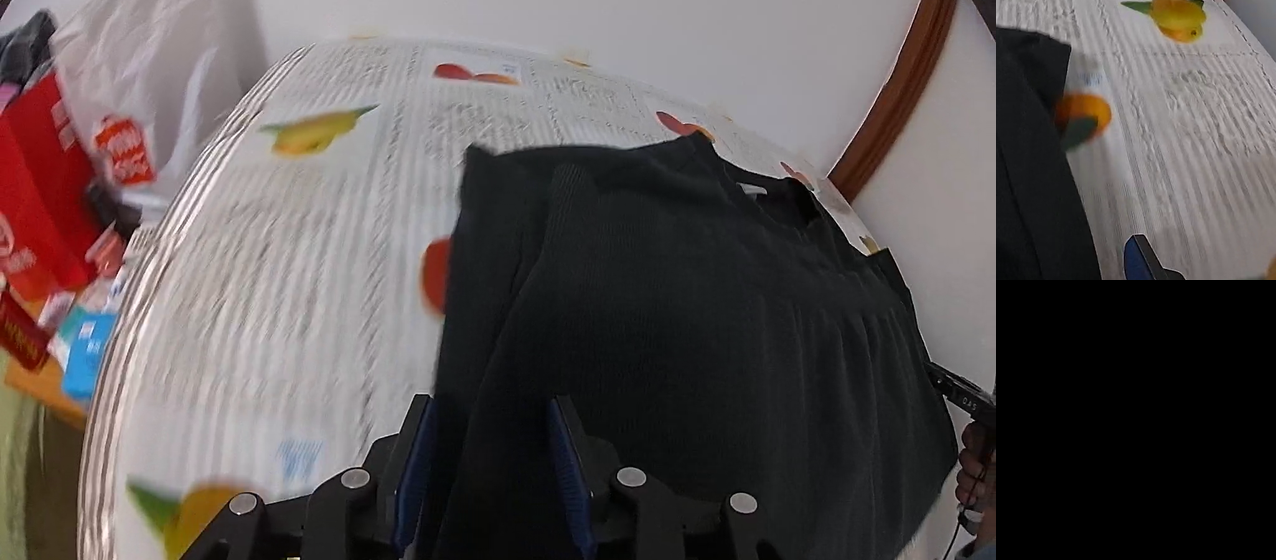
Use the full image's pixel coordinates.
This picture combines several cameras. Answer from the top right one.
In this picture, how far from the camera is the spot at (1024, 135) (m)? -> 0.155
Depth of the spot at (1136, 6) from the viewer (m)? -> 0.303
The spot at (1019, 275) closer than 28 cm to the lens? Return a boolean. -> True
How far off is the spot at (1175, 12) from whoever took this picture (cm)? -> 30.9
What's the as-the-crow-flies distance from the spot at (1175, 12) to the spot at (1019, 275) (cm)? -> 28.0
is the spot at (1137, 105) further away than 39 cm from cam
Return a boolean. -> False
